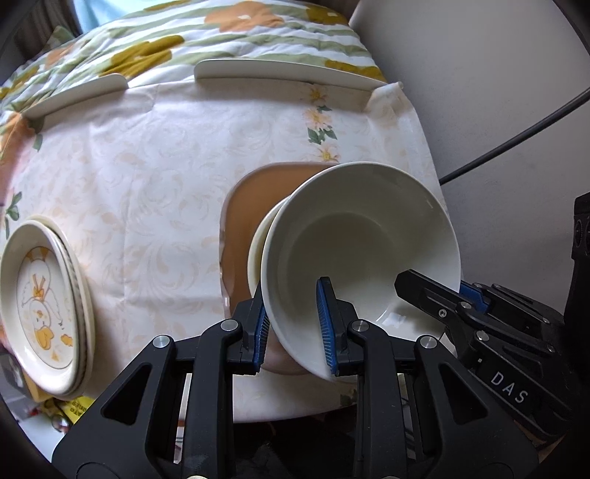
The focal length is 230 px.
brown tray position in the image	(x=251, y=206)
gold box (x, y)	Not in frame.
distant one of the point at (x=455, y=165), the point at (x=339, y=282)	point at (x=455, y=165)
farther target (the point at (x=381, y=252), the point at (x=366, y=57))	point at (x=366, y=57)
